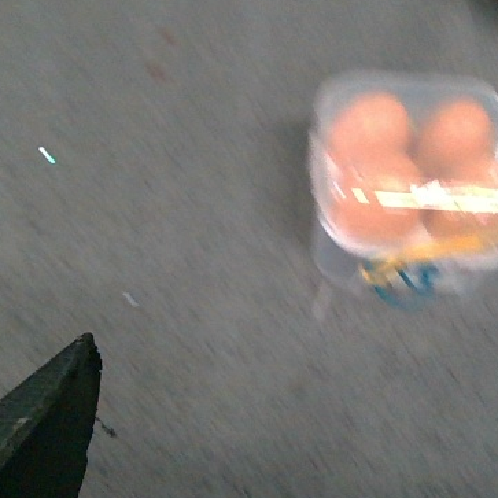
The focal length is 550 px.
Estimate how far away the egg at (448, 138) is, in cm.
28.8
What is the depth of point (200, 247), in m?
0.285
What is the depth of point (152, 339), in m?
0.249
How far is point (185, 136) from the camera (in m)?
0.341
